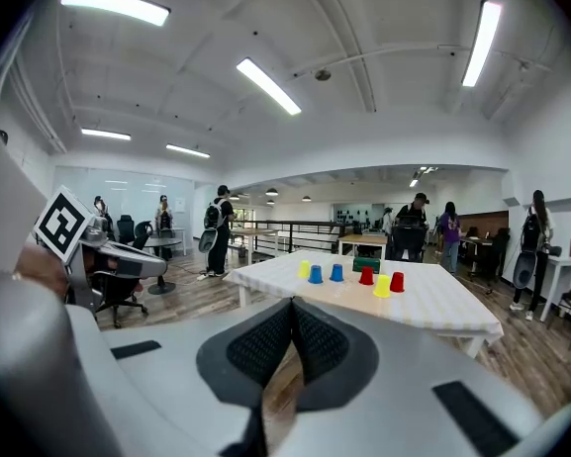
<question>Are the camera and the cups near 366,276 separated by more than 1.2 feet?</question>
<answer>Yep.</answer>
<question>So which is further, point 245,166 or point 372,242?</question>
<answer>Point 245,166.</answer>
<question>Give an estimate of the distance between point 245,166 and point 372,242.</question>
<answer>13.0 feet.</answer>
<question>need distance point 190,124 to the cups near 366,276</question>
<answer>15.8 feet.</answer>
